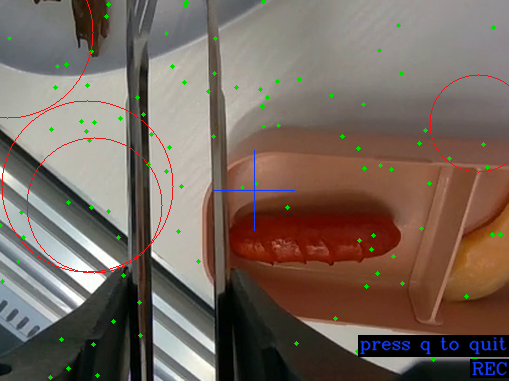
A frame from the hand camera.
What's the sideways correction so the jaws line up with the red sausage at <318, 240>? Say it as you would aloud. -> right by seven centimetres
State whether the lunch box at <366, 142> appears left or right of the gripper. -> right
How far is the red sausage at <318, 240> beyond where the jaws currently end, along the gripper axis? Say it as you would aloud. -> eight centimetres
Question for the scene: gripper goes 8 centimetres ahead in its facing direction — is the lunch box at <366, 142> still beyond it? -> yep
